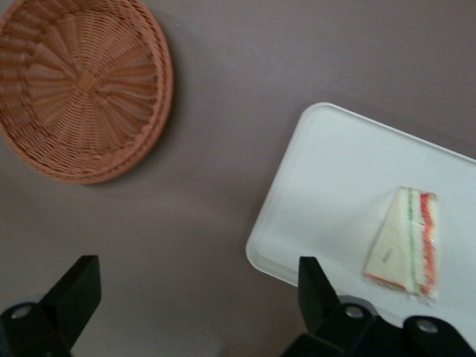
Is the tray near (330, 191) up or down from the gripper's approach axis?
Down.
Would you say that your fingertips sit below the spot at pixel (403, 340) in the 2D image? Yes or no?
No.
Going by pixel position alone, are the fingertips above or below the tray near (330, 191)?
Below.
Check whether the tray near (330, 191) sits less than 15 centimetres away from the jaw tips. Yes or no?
No.
